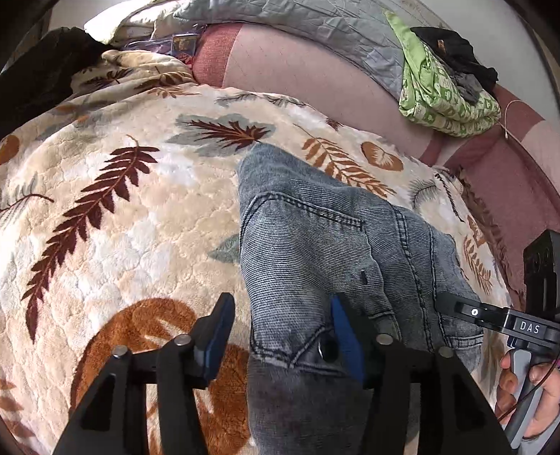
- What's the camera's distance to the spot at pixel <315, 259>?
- Roughly 13.0 cm from the viewpoint.
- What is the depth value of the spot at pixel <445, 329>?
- Somewhere near 12.6 cm.
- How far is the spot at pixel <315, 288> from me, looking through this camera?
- I'd say 11.5 cm.
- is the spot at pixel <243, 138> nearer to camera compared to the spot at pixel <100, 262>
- no
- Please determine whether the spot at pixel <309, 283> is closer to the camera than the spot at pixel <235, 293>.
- yes
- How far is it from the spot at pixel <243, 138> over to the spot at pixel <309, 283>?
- Around 23.3 cm.
